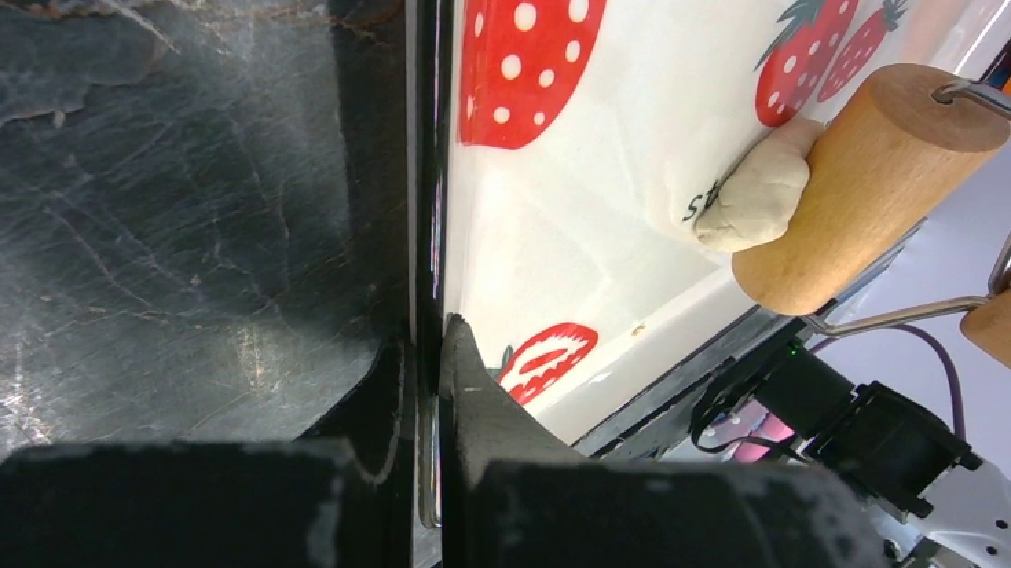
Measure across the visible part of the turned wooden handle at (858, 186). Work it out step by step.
Actual size ≈ 9.1 cm
Endpoints: (750, 296), (942, 103)
Apparent size = sqrt((942 - 750)^2 + (296 - 103)^2) = 272 px
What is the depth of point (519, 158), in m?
0.135
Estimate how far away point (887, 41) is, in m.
0.228
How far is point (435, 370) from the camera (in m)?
0.108
